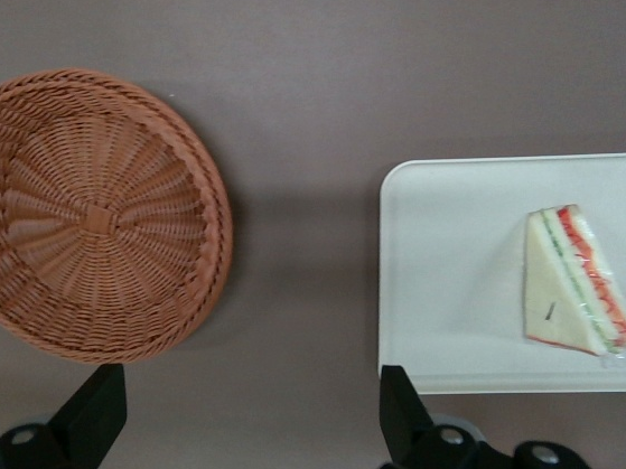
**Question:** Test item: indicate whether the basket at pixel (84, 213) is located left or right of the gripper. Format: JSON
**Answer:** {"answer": "left"}

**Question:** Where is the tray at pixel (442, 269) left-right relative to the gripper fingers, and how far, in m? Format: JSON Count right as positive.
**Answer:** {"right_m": 0.178}

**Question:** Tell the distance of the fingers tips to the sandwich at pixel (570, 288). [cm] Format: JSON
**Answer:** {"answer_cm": 35.6}

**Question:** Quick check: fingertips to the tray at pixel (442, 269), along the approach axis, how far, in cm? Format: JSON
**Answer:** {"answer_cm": 29.6}

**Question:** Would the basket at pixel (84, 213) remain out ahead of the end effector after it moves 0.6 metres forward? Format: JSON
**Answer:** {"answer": false}

